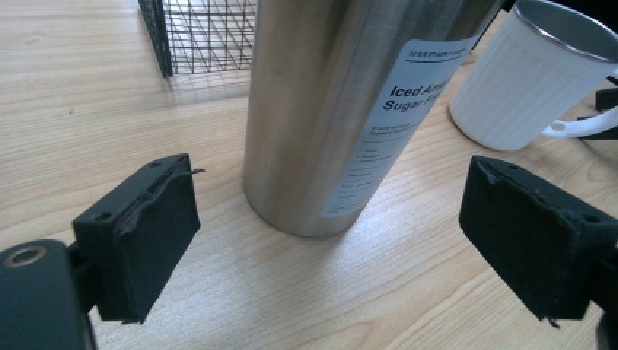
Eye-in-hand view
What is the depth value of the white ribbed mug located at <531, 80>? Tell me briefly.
Depth: 237 mm.
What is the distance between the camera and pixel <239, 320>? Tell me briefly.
Roughly 162 mm.
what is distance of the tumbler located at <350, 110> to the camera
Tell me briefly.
Close to 118 mm.
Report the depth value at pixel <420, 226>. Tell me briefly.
Looks like 220 mm.
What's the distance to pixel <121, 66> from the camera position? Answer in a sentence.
Its depth is about 255 mm.
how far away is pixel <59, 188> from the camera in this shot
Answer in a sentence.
That's 183 mm.
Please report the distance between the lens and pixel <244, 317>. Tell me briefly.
About 163 mm.
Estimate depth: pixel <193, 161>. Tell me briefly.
About 214 mm.
